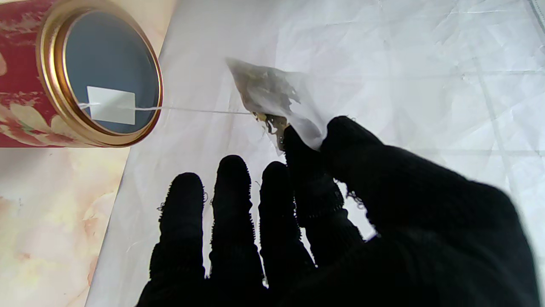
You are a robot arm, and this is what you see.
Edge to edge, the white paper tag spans 2.3cm.
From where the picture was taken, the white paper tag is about 16.1cm away.
